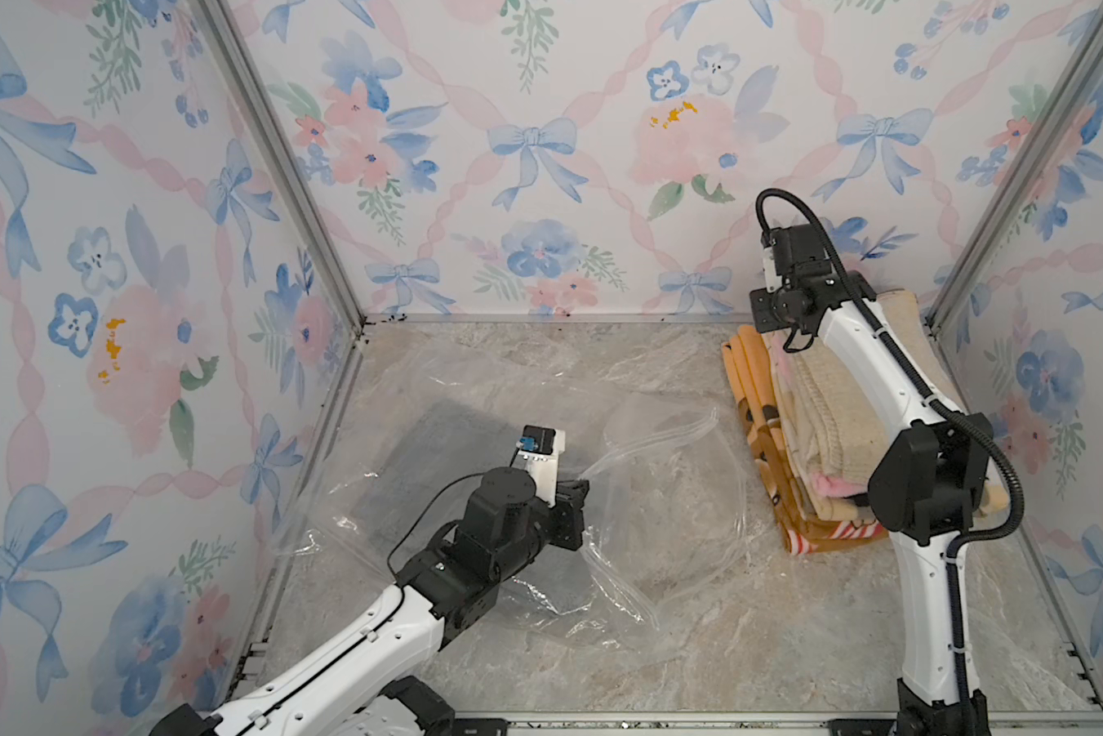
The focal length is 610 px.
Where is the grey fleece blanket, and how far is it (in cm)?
(426, 449), 98.9 cm
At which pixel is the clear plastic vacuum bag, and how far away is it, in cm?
(669, 491), 99.5 cm
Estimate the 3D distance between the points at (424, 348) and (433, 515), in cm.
56.6
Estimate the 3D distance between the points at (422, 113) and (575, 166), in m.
0.251
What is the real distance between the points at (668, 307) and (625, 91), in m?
0.452
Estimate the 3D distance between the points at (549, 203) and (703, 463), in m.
0.526
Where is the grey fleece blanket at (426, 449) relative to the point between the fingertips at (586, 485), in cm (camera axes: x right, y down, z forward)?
-26.7, -2.8, 17.7
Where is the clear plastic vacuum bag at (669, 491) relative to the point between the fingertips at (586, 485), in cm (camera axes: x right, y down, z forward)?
12.7, 4.0, 18.2
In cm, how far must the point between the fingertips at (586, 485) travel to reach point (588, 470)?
2.8
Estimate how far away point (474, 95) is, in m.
0.933
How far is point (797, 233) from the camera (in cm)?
77.4
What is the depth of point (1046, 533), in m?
0.968
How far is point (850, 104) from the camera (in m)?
0.941
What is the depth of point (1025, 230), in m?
1.024
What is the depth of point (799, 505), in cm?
92.9
